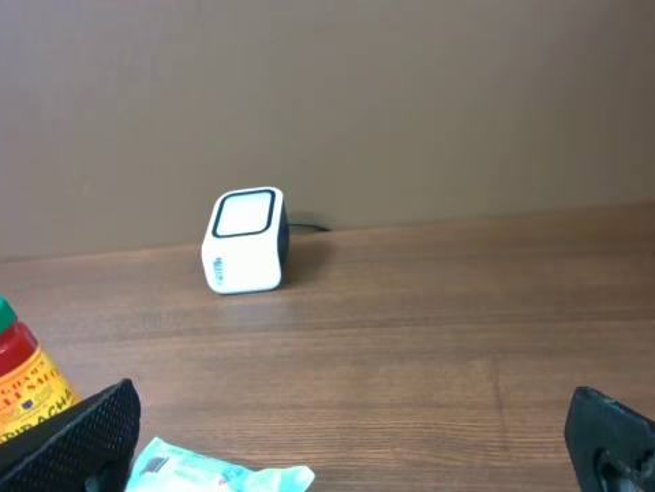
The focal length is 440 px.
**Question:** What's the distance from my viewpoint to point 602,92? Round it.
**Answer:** 20 in

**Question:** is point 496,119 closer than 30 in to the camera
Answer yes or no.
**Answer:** yes

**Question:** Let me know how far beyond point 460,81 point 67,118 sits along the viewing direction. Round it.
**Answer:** 4 in

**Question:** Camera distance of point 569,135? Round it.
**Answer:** 21 in

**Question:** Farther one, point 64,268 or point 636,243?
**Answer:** point 64,268

